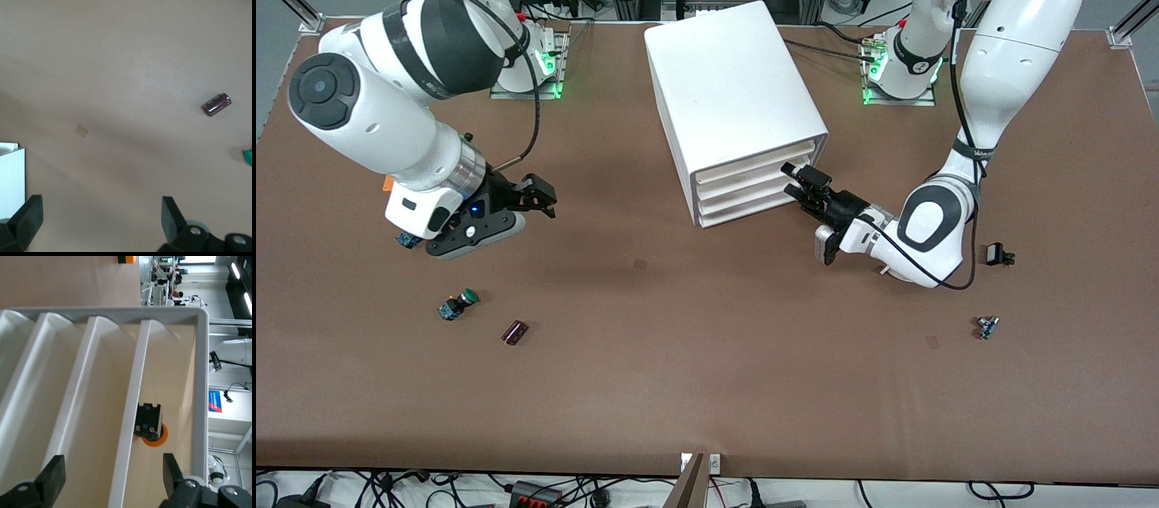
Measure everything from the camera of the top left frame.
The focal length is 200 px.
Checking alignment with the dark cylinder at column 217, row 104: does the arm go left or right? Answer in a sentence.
To reach the dark cylinder at column 217, row 104, the hand has to go right.
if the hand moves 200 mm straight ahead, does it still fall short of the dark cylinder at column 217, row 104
yes
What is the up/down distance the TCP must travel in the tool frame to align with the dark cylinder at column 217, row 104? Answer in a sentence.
In the gripper frame, the vertical correction needed to align with the dark cylinder at column 217, row 104 is 76 mm up.
